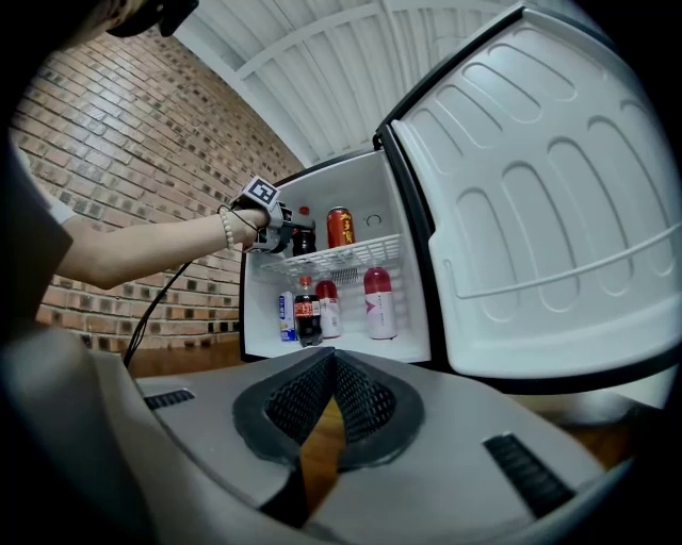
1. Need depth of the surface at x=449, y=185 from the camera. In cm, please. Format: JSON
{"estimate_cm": 16.8}
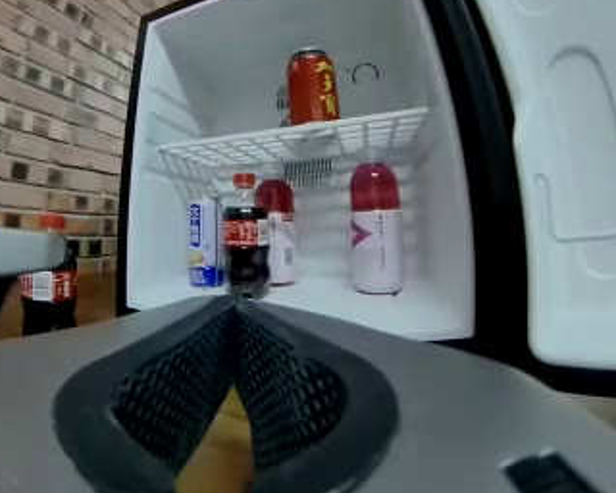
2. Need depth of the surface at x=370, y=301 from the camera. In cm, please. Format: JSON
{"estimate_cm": 36.6}
